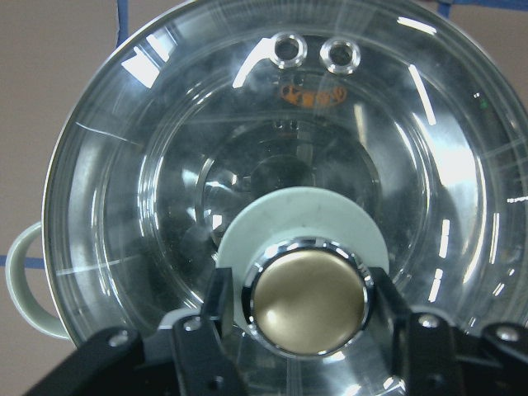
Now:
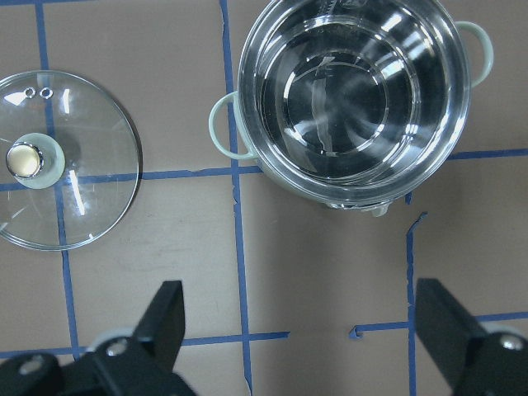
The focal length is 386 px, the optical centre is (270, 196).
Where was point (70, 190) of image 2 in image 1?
out of view
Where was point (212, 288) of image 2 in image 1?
out of view
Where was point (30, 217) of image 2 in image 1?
out of view
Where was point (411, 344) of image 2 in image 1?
out of view
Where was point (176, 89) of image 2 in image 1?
[33, 130]
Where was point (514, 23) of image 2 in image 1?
out of view
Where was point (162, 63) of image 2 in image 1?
[12, 84]
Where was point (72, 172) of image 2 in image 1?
out of view
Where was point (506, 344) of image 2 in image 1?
on the gripper
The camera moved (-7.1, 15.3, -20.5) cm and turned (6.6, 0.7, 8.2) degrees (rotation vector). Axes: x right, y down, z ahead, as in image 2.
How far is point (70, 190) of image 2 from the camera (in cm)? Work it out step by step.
Match in image 1: out of view, so can't triangulate
Depth by eye ≈ 51.8 cm
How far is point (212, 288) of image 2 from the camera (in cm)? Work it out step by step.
Match in image 1: out of view, so can't triangulate
Depth by eye ≈ 54.1 cm
